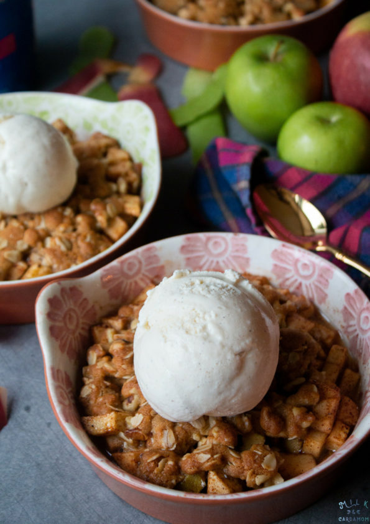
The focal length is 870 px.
The real width of the vanilla ice cream scoop located at <204, 345> is roughly 5.9 cm.
The real width of the green apple located at <271, 83> is roughly 6.2 cm.
Between the green apple located at <271, 83> and the vanilla ice cream scoop located at <204, 345>, the more distant from the lens is the green apple.
The estimated depth of the diced apple piece located at <105, 423> from the camera is 36.7 cm.
The segment joining the diced apple piece located at <105, 423> and the green apple located at <271, 83> has a length of 25.2 cm.
The span of the diced apple piece located at <105, 423> along its longest direction is 2.0 cm.
